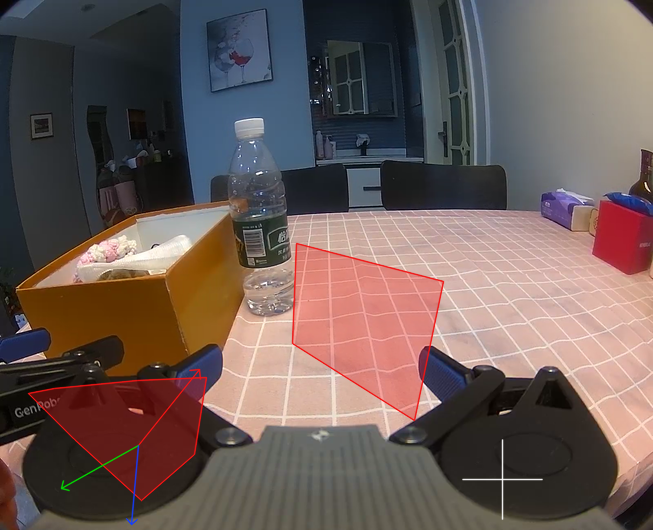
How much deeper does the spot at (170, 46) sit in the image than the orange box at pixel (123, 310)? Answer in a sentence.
The difference in camera distance, the spot at (170, 46) minus the orange box at pixel (123, 310), is 217.4 cm.
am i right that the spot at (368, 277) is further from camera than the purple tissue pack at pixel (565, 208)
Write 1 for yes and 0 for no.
0
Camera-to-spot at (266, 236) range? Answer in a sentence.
The spot at (266, 236) appears at a camera distance of 31.8 cm.
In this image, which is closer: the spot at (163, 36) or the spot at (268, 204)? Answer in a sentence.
In this photo, of the spot at (163, 36) and the spot at (268, 204), the one closer to the camera is the spot at (268, 204).
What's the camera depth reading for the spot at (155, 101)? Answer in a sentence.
The z-distance from the camera to the spot at (155, 101) is 294.2 cm.
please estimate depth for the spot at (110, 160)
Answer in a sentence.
The estimated depth of the spot at (110, 160) from the camera is 232.7 cm.
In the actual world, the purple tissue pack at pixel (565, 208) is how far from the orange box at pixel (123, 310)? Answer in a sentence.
In the real scene, the purple tissue pack at pixel (565, 208) and the orange box at pixel (123, 310) are separated by 91.8 cm, point to point.
